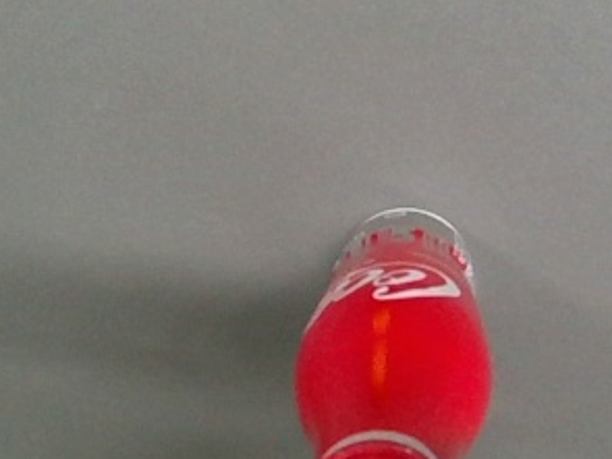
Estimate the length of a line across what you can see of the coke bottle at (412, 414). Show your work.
Physical size ≈ 4.2 cm
Opposite edges: (301, 414), (484, 414)
Apparent size = 484 − 301 = 183 px
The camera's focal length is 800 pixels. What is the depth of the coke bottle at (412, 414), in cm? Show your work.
Depth = focal length × physical size ÷ apparent size = 800 × 4.2 ÷ 183 = 18.4 cm
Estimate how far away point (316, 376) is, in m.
0.180
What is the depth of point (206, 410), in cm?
32.5
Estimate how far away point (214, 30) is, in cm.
28.9
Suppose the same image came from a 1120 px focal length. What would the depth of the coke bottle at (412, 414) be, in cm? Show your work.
Depth = focal length × physical size ÷ apparent size = 1120 × 4.2 ÷ 183 = 25.7 cm
